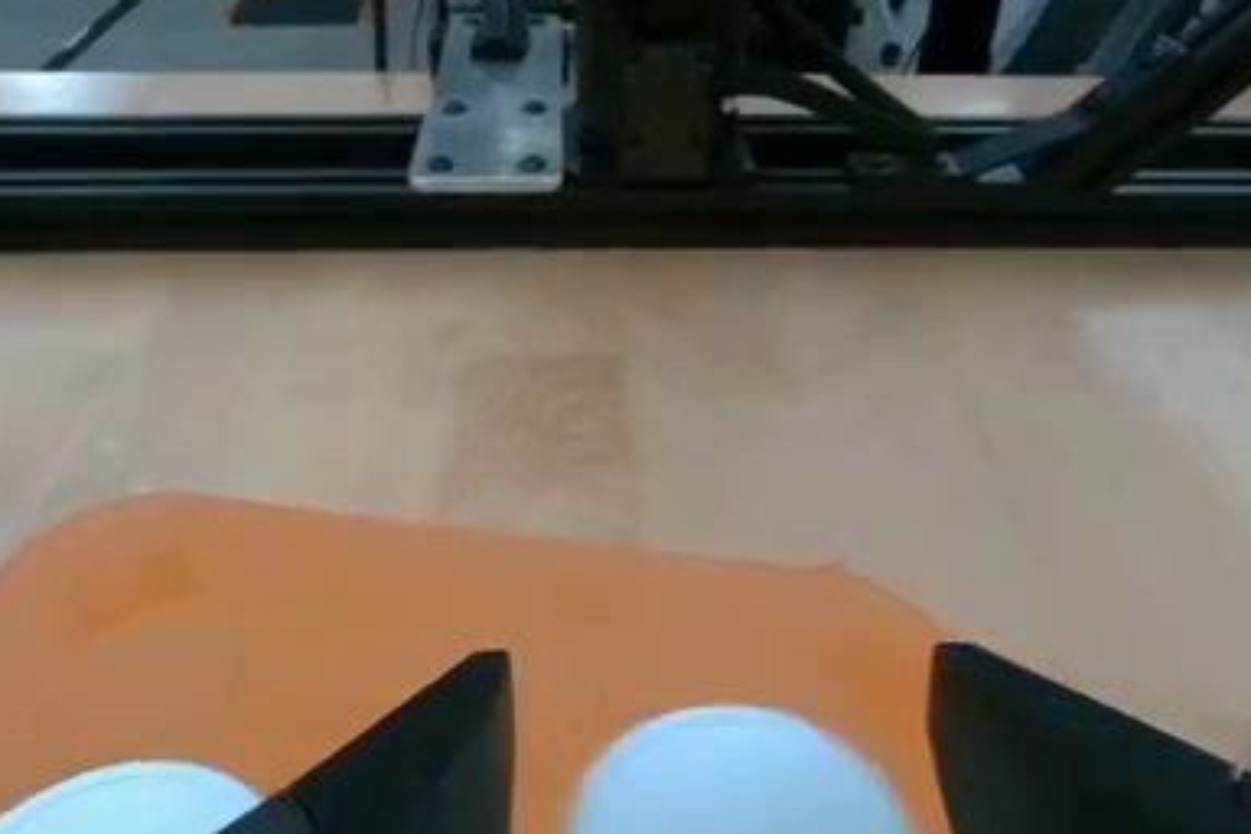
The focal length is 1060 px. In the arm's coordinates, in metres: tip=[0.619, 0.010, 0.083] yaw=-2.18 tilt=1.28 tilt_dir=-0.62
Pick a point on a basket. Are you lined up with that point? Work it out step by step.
Basket: pixel (418, 597)
Where the gripper would land if it went straight down: (708, 742)
Offset right in the picture ~ -0.053 m
Offset up in the picture ~ 0.095 m
Picture right, in the arm's axes = (cos(yaw), sin(yaw)) = (cos(-2.18), sin(-2.18)) = (-0.572, -0.820)
Picture up, in the arm's axes = (-sin(yaw), cos(yaw)) = (0.820, -0.572)
Move = offset right * picture right + offset up * picture up = -0.053 * (-0.572, -0.820) + 0.095 * (0.820, -0.572) = (0.108, -0.011) m
New position = tip + move = (0.619, 0.010) + (0.108, -0.011) = (0.727, -0.001) m
Length of the move = sqrt(0.108**2 + (-0.011)**2) = 0.109 m
Lined up (within 0.02 m)? 0.109 >= 0.02, so no
